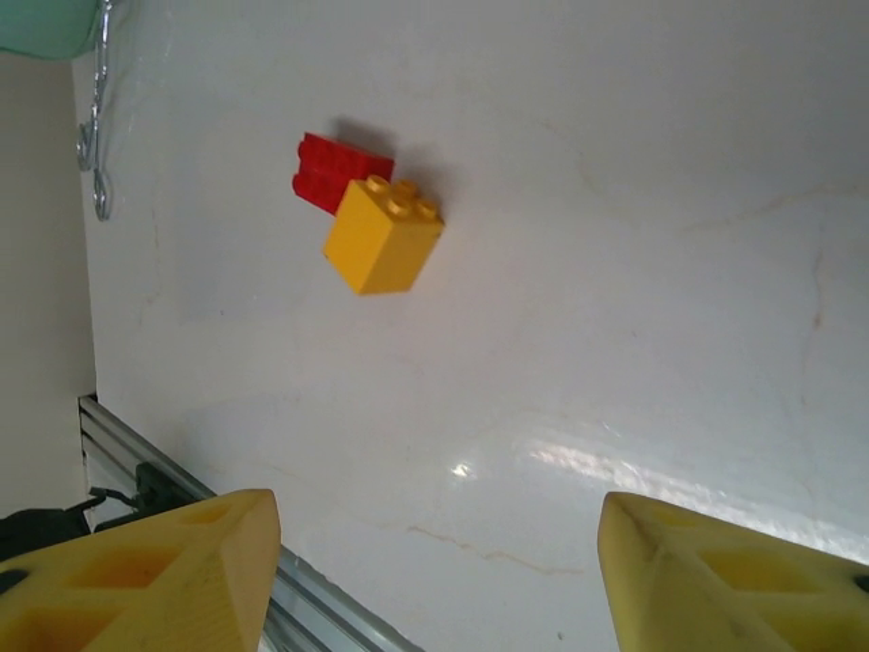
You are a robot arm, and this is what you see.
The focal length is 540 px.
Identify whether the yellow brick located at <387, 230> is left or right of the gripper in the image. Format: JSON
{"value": "left"}

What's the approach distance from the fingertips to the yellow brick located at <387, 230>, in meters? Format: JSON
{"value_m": 0.137}

